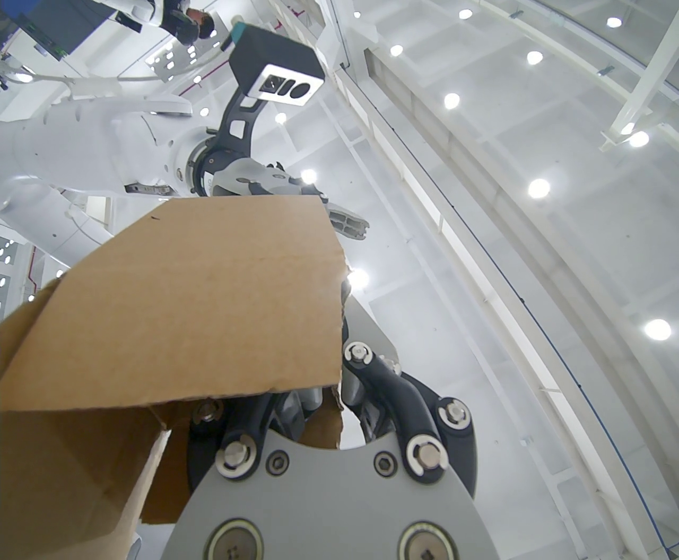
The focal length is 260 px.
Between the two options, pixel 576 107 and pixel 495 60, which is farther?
pixel 495 60

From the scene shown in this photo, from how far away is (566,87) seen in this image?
324.8cm

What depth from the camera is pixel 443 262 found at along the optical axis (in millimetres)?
3834

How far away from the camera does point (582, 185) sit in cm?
298.0

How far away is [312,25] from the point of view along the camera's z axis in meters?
5.225

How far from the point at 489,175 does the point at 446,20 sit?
11.373 ft

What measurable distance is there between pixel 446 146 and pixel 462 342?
2982mm

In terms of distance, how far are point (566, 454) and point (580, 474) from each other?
0.250 metres

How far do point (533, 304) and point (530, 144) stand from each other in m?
2.198

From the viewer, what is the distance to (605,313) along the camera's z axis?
2534 mm

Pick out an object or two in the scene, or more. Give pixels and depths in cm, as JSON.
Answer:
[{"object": "carton", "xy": [200, 298], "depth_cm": 6.0}]

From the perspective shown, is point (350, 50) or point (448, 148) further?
point (350, 50)

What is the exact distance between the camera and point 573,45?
305.9 cm

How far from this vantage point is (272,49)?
16.0cm

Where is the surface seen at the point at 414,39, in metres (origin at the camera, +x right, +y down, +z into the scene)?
(1.544, -4.575, 4.407)

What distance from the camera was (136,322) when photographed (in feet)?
0.182

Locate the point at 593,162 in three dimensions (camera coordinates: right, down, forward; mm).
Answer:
(3377, -1600, 2967)
